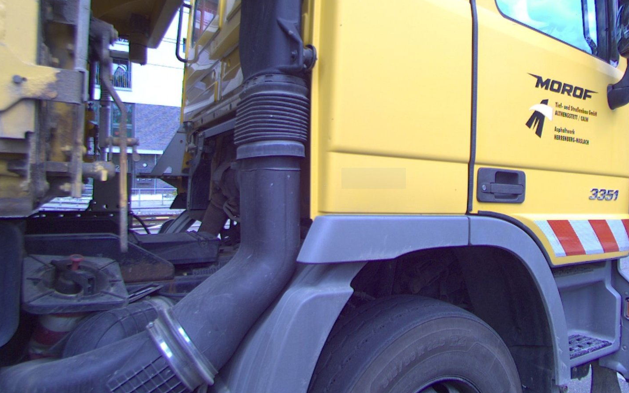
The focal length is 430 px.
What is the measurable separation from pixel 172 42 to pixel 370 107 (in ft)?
7.53

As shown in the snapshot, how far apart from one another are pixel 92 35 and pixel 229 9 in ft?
7.20

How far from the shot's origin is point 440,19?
46.4 inches

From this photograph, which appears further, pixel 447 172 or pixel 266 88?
pixel 447 172

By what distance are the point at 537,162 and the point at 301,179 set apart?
93 centimetres

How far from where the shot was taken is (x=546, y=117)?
1.64m

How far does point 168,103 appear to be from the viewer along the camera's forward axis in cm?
321

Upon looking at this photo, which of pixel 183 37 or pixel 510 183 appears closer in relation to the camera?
pixel 510 183

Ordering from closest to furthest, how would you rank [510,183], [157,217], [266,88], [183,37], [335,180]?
1. [266,88]
2. [335,180]
3. [510,183]
4. [183,37]
5. [157,217]

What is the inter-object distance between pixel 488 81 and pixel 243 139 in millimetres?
735

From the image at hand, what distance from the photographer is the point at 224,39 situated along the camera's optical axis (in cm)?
125

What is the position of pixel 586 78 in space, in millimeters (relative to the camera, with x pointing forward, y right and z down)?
(1681, 1111, -463)

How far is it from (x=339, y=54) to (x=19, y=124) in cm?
98

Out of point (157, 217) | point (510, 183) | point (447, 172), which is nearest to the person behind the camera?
point (447, 172)

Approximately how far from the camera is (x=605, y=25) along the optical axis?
5.54 feet

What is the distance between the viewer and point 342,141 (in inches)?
57.6

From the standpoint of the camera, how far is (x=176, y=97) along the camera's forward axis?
122 inches

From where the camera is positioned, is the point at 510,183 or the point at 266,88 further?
the point at 510,183

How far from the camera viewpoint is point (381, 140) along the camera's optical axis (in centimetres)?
150

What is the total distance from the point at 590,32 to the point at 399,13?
102 centimetres

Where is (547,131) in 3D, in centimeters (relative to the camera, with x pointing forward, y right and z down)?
(146, 81, -22)

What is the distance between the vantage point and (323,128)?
57.3 inches

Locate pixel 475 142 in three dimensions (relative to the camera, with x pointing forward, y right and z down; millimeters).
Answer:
(1248, 477, -153)
